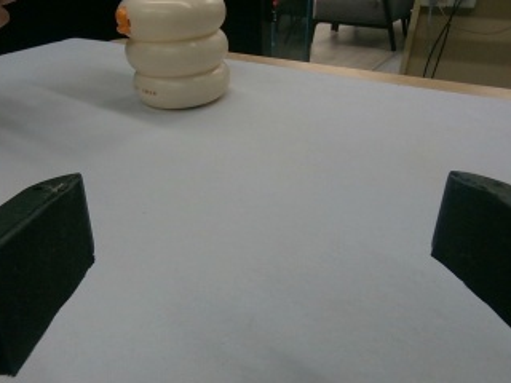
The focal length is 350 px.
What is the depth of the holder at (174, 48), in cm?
33.2
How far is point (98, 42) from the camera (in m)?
0.646
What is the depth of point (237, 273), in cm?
17.5
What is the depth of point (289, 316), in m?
0.153
